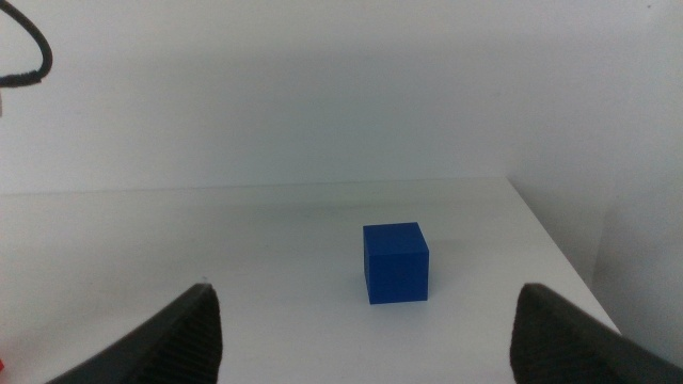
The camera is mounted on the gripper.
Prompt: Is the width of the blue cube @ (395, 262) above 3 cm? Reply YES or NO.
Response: YES.

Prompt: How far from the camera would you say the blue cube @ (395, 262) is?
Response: 395 mm.

